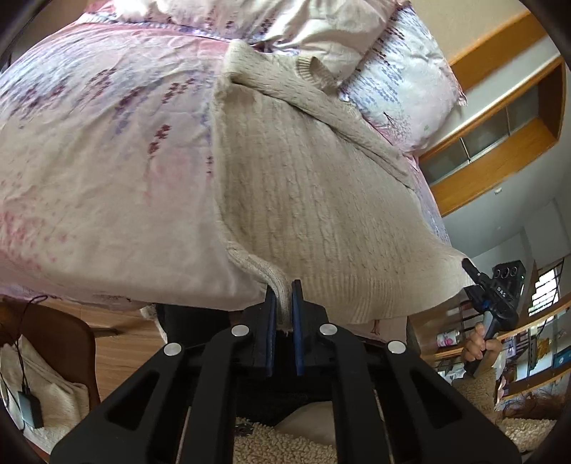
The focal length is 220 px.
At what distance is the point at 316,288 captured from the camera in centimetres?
17.7

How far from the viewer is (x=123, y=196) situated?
0.123 metres

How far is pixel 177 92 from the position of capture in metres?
0.185

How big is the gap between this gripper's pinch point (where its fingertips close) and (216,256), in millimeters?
55

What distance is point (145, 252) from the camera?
120 millimetres

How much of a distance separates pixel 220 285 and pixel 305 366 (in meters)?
0.096

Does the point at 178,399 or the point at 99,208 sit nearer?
the point at 178,399

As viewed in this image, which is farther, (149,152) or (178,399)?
(149,152)

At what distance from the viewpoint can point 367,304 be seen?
209 mm

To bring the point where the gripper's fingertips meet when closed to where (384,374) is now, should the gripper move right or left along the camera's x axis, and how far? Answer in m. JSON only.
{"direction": "right", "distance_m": 0.036}

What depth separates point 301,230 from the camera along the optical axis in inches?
7.68

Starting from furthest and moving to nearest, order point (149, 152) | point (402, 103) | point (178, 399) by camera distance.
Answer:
1. point (402, 103)
2. point (149, 152)
3. point (178, 399)

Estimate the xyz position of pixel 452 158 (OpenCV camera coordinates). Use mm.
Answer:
(1399, -615, 1331)

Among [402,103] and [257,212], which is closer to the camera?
[257,212]

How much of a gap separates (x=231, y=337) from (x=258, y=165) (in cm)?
16.1

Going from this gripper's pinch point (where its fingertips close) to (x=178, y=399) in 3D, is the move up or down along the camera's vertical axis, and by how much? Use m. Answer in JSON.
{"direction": "down", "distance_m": 0.020}

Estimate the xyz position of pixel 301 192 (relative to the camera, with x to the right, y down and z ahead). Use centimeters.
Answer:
(1.7, -4.1, 21.5)

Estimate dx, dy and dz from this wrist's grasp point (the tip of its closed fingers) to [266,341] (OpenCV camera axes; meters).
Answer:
(-0.007, 0.007, -0.054)

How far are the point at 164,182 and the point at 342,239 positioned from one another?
0.569ft

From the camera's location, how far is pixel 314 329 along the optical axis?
0.272 ft

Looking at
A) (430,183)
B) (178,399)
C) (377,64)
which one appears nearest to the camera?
(178,399)

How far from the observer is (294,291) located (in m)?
0.109

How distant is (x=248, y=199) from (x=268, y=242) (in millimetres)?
41

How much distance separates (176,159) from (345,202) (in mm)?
188

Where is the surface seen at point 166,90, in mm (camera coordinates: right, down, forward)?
(-131, -158, 177)

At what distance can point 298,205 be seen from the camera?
0.206 meters

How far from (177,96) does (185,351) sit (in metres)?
0.240
